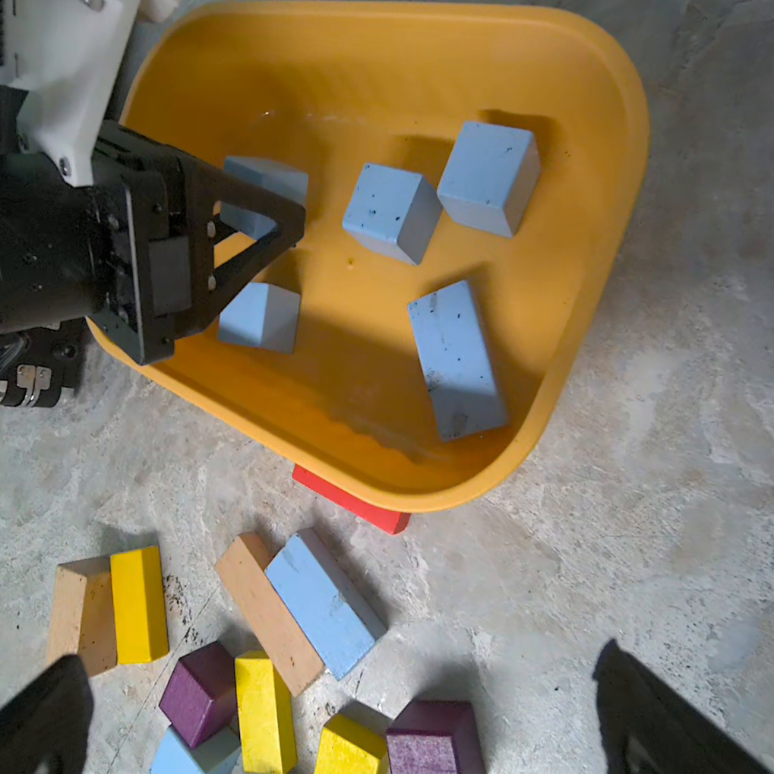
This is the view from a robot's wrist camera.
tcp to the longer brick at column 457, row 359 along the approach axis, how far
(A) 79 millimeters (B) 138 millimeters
B

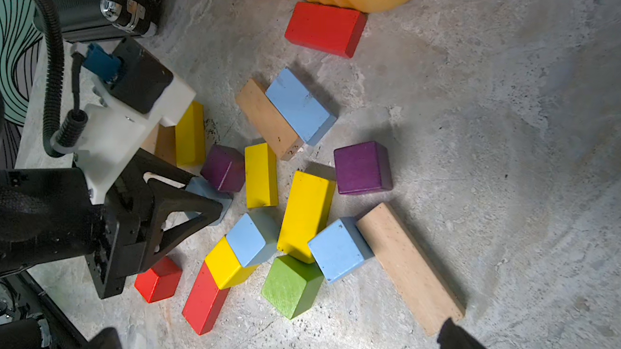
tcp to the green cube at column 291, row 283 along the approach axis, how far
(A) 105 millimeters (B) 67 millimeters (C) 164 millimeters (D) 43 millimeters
A

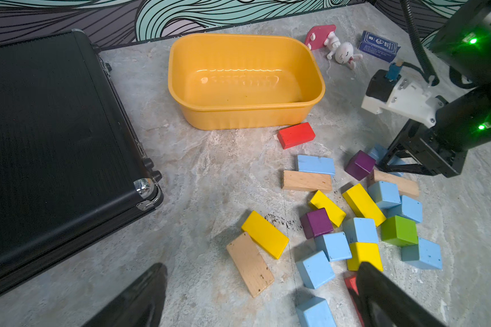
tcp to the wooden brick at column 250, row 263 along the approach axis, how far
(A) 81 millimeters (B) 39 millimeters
A

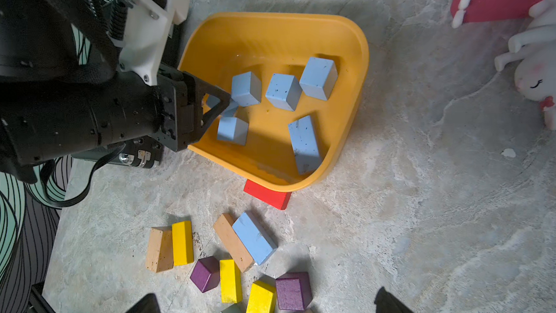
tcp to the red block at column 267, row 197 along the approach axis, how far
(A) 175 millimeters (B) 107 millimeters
A

